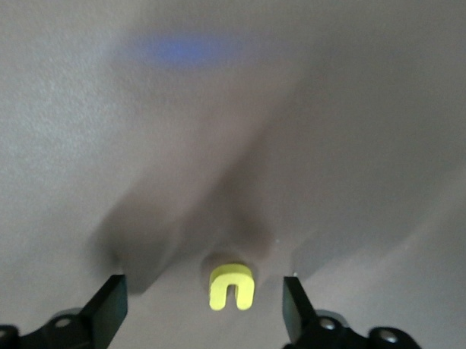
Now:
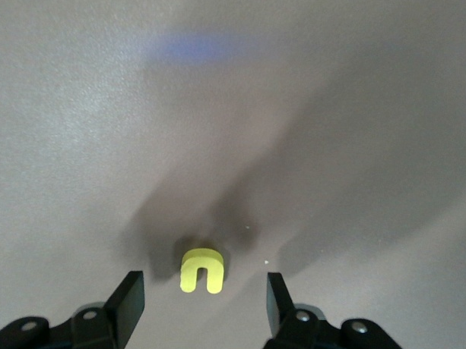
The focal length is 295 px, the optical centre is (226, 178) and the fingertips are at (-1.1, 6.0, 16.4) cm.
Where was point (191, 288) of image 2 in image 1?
[221, 306]
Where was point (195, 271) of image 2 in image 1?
[225, 289]
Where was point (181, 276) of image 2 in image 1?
[210, 294]
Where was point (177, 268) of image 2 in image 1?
[205, 286]
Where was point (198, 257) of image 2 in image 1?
[228, 274]
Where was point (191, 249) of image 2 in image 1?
[219, 266]
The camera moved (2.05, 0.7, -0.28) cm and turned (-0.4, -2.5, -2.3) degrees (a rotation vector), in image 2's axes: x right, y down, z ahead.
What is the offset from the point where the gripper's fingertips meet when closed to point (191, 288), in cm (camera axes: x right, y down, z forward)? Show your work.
Match in image 1: (221, 306)
Lens distortion: small
With the camera's turn undone = (221, 306) rotated by (0.4, 2.5, 2.3) degrees = (229, 303)
Shift in x = 229 - 191 = 38 px
Pixels from centre = 229 - 226 = 3 px
Depth = (focal length * move right - pixels from centre * move ahead) / shift = (295 * 2.05 - 3 * (-0.28)) / 38 = (604.75 - (-0.84)) / 38 = 605.59 / 38 = 15.9 cm
Right of the camera = (x - centre x) * depth / focal length = (191 - 226) * 15.9 / 295 = -1.9 cm
Down from the camera = (y - centre y) * depth / focal length = (288 - 178) * 15.9 / 295 = 5.9 cm
Offset = (right, down, depth) - fingertips = (-1.9, 5.9, 15.9) - (-1.1, 6.0, 16.4) = (-0.8, -0.1, -0.5) cm
Between the fingers? yes
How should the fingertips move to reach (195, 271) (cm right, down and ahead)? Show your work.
Match in image 1: (225, 289)
Lens distortion: small
With the camera's turn undone = (225, 289) rotated by (0.4, 2.5, 2.3) degrees = (233, 287)
Shift in x = 233 - 195 = 38 px
Pixels from centre = 233 - 226 = 7 px
Depth = (focal length * move right - pixels from centre * move ahead) / shift = (295 * 2.05 - 7 * (-0.28)) / 38 = (604.75 - (-1.96)) / 38 = 606.71 / 38 = 16.0 cm
Right of the camera = (x - centre x) * depth / focal length = (195 - 226) * 16.0 / 295 = -1.7 cm
Down from the camera = (y - centre y) * depth / focal length = (271 - 178) * 16.0 / 295 = 5.0 cm
Offset = (right, down, depth) - fingertips = (-1.7, 5.0, 16.0) - (-1.1, 6.0, 16.4) = (-0.6, -1.0, -0.4) cm
Between the fingers? yes
